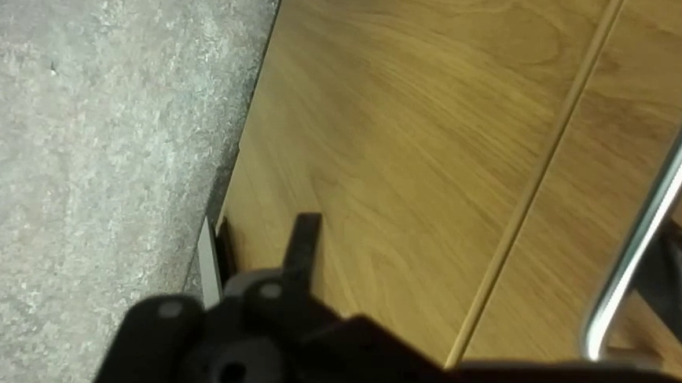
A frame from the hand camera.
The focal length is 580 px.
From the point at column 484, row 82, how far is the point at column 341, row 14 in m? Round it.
0.26 m.
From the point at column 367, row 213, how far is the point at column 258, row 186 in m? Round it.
0.28 m.
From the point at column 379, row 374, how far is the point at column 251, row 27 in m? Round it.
0.81 m.
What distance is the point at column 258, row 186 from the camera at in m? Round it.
0.63 m.
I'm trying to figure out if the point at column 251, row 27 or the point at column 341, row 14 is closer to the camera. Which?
The point at column 341, row 14.
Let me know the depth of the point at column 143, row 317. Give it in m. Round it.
0.11 m.
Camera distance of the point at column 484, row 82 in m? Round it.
0.29 m.
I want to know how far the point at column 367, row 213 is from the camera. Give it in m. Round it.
0.38 m.
